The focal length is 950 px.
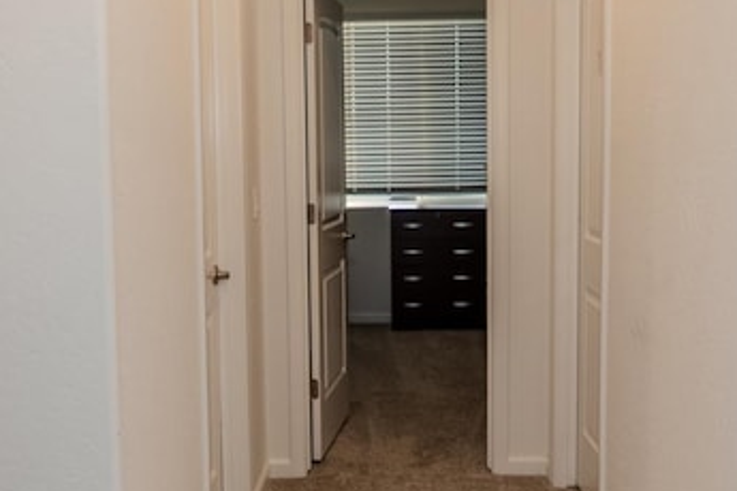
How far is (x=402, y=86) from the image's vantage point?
7.25 meters

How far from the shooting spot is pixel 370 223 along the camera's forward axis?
7218 mm

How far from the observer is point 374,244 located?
7.28m

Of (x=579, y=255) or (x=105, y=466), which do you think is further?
(x=579, y=255)

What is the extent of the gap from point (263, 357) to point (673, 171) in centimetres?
204

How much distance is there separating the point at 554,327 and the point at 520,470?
63 cm

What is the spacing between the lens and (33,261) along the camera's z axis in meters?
1.68

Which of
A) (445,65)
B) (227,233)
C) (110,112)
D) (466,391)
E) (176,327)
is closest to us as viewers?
(110,112)

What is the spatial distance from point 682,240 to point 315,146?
2067mm

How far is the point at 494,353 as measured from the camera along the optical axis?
383 cm

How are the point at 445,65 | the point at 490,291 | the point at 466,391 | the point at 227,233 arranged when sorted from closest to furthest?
the point at 227,233
the point at 490,291
the point at 466,391
the point at 445,65

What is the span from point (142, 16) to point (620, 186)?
54.1 inches

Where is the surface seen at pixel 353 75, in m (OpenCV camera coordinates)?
(-0.11, -1.29, 7.23)

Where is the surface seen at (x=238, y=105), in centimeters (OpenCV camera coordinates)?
(-45, -48, 326)

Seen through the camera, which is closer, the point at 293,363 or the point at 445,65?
the point at 293,363

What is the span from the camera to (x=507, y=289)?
3.79 m

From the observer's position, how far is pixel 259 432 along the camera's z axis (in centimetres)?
368

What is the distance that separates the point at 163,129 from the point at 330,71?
2213 millimetres

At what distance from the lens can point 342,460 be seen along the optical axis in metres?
4.10

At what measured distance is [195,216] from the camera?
242cm

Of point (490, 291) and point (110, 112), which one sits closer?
point (110, 112)

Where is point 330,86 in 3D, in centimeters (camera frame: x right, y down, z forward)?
(-17, -70, 421)

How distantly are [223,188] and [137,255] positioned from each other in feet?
4.57
